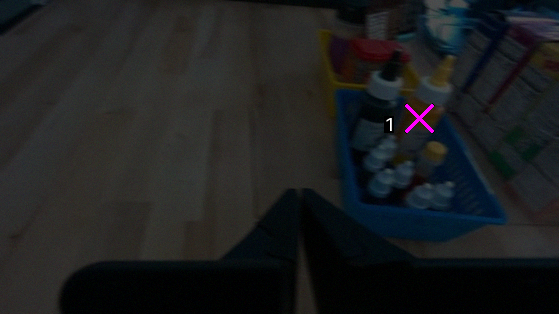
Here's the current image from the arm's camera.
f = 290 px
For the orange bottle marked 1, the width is 3.4 centimetres.
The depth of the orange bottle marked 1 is 25.7 centimetres.
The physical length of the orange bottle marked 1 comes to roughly 11.0 centimetres.
